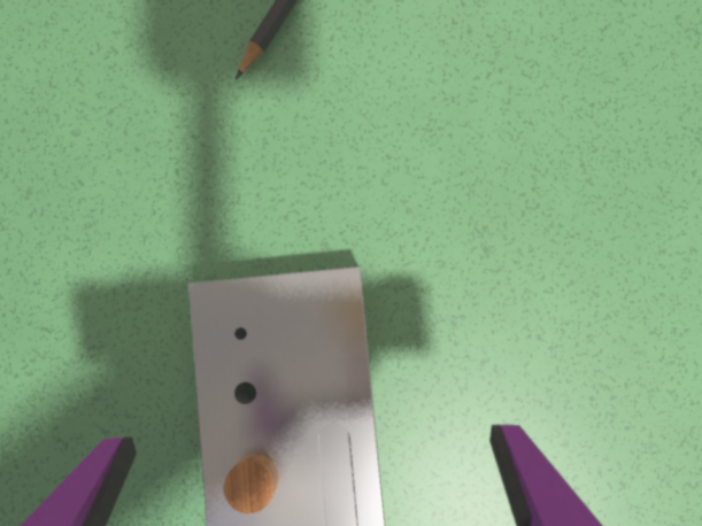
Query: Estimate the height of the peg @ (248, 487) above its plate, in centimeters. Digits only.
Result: 1
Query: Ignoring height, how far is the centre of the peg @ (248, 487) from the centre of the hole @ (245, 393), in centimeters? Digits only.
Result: 3
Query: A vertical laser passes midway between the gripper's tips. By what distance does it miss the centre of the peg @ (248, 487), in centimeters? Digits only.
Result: 4
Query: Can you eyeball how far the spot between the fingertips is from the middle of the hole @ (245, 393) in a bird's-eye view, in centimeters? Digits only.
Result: 3
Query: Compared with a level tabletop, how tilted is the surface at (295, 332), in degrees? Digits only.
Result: 0
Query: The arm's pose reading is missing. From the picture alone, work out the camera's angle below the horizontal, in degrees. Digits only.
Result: 85
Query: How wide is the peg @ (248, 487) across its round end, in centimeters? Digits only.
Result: 2
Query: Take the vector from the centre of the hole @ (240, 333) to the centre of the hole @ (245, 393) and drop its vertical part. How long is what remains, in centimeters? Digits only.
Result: 2
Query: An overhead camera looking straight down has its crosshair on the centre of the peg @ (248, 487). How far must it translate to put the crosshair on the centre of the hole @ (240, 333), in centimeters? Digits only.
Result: 5
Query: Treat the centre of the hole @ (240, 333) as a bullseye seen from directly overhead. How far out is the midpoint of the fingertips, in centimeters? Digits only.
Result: 4
